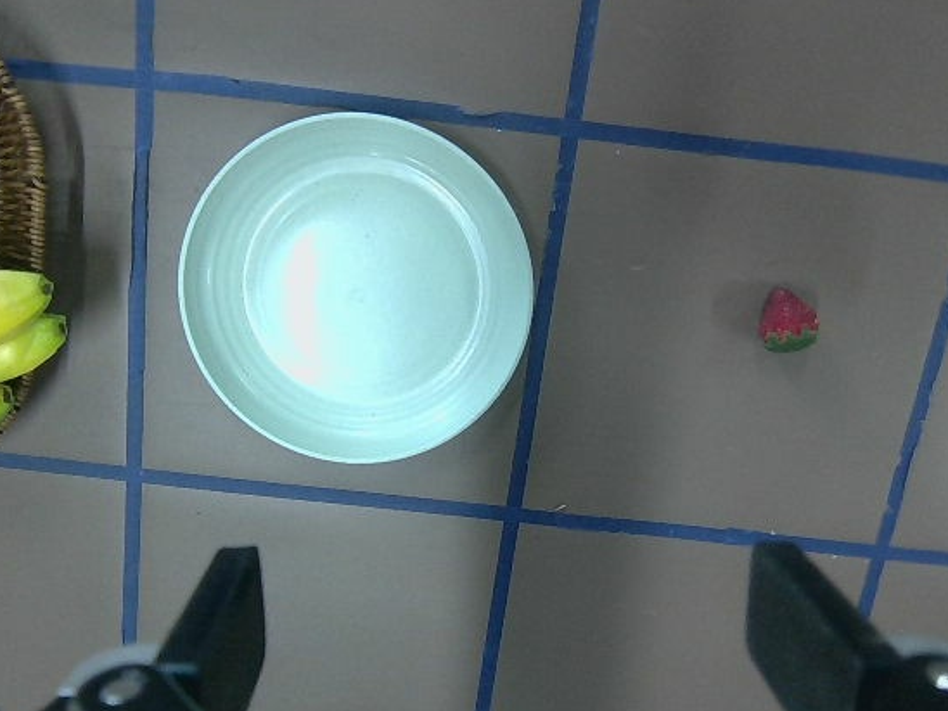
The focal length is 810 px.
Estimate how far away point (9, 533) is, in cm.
51.2
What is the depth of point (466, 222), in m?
0.454
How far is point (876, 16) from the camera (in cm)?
43.6
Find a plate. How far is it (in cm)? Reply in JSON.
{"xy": [355, 284], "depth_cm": 46.4}
